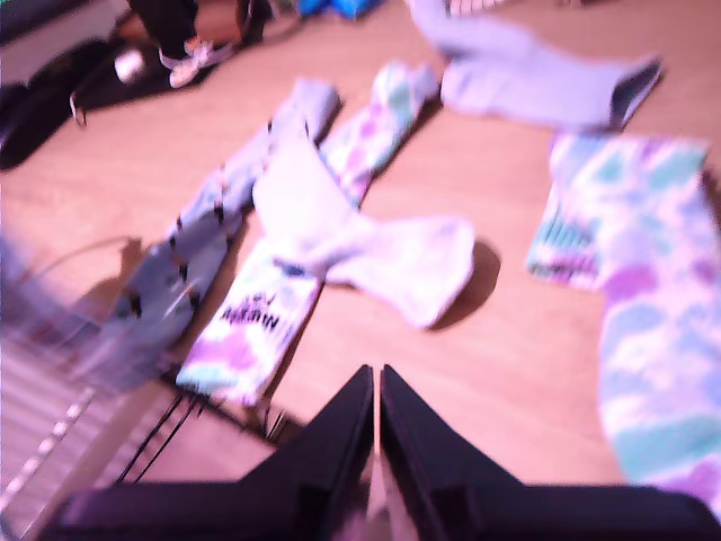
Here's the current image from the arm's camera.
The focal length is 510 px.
the surface at 484,117 to the surface at 579,130 dist (m) = 0.075
the surface at 59,462 depth (m) = 1.207
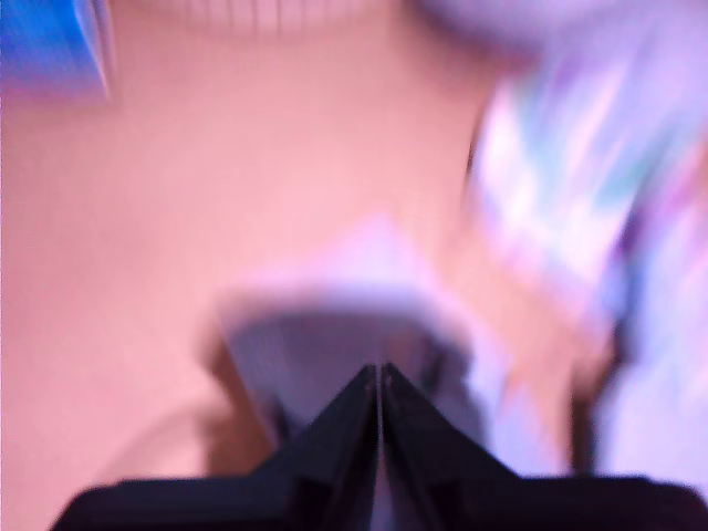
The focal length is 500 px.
the surface at 329,362 to the surface at 677,392 dist (m) = 0.124
the surface at 329,362 depth (m) = 0.192
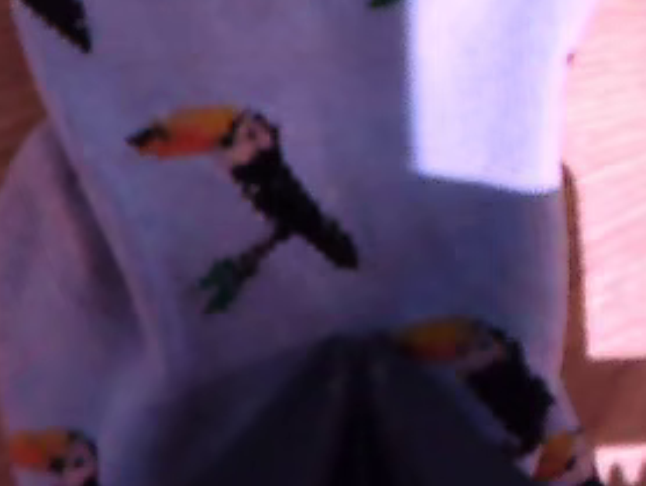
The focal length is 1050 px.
the surface at 556,129 to the surface at 465,122 dist (m) = 0.012
the surface at 317,138 depth (m) = 0.127
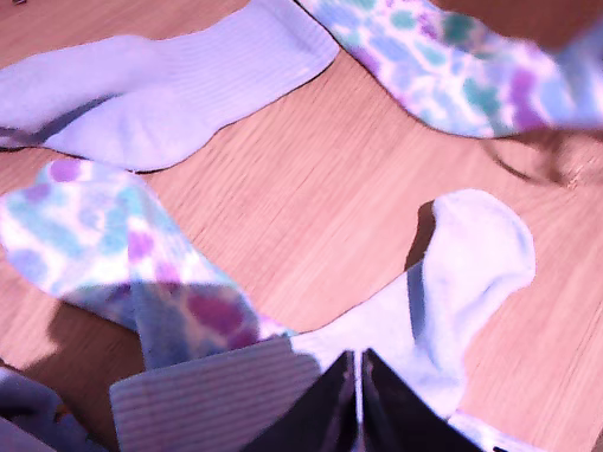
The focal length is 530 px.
the surface at 37,244 to the surface at 361,42 dist (m) = 0.224
the surface at 558,270 depth (m) = 0.299
